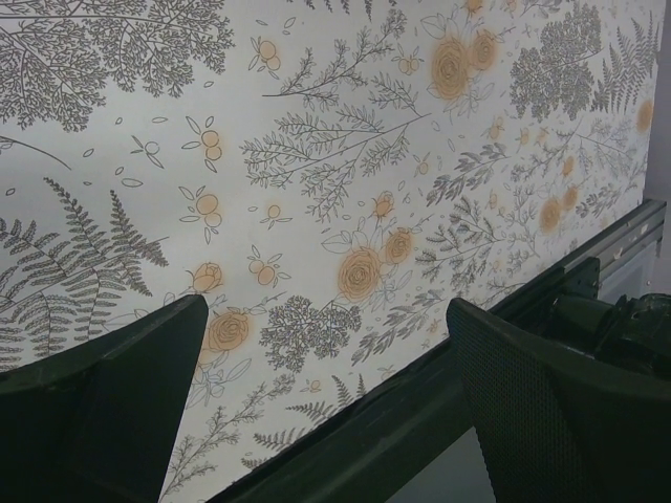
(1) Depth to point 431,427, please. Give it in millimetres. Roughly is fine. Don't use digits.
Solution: Four hundred ten millimetres
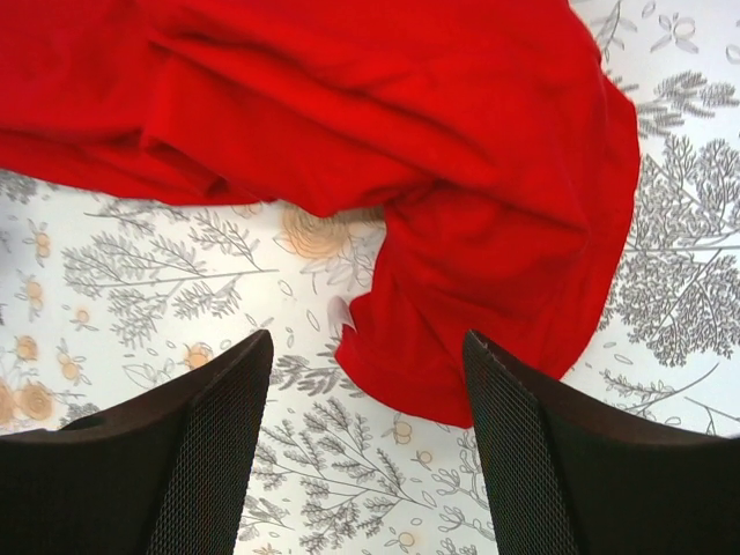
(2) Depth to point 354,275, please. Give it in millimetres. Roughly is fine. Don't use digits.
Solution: Two hundred fifty-two millimetres
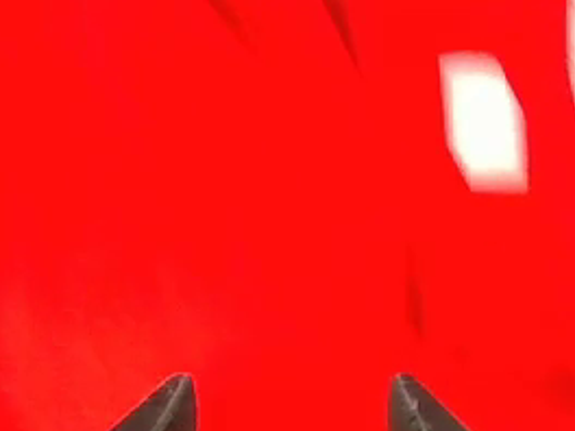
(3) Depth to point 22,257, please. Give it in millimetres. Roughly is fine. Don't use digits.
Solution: Two hundred eighty-eight millimetres
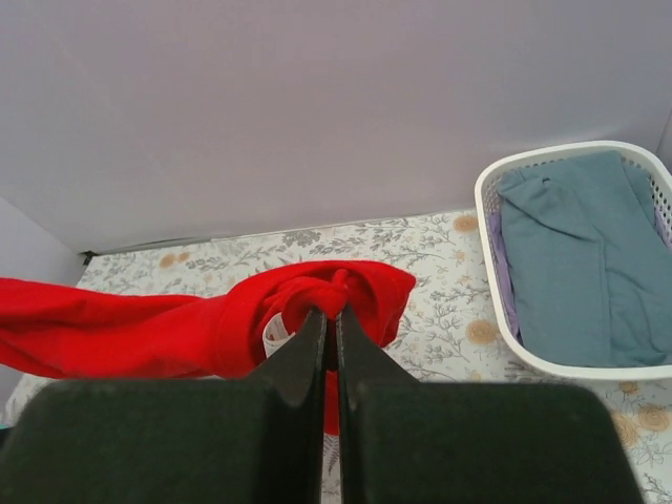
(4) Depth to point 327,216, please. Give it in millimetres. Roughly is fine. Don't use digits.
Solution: Seven hundred ninety-eight millimetres
